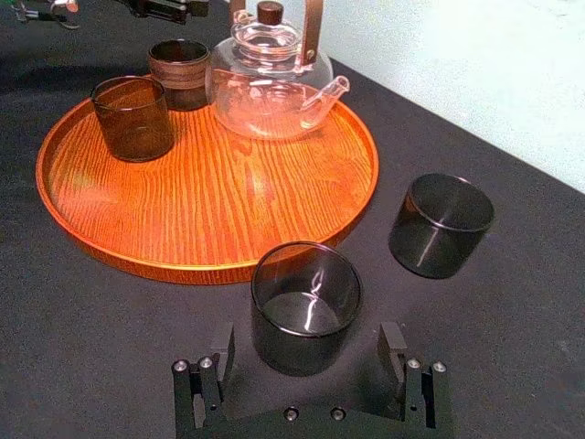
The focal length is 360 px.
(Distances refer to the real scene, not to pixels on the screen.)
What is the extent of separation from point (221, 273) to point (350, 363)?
10.8cm

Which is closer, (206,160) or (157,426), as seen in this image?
(157,426)

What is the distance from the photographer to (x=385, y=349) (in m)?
0.167

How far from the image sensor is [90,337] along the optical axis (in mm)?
235

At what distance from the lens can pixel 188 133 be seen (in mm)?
396

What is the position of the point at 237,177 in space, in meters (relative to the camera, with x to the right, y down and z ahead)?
(-0.056, -0.046, 0.350)

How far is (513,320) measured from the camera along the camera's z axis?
10.50 inches

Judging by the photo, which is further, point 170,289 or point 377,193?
point 377,193

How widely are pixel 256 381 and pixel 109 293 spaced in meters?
0.125

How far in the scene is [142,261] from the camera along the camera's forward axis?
10.05 inches

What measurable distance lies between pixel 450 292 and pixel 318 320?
0.109 metres

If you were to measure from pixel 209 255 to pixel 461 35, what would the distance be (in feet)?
1.265

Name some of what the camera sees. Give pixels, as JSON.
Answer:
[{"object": "glass", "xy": [307, 305]}]

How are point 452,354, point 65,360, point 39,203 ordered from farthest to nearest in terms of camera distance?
point 39,203
point 452,354
point 65,360

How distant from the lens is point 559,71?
1.182ft

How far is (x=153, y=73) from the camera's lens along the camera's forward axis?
39.7 centimetres

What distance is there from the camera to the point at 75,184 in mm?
325

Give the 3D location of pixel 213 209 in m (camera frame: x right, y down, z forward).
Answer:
(-0.072, -0.013, 0.318)
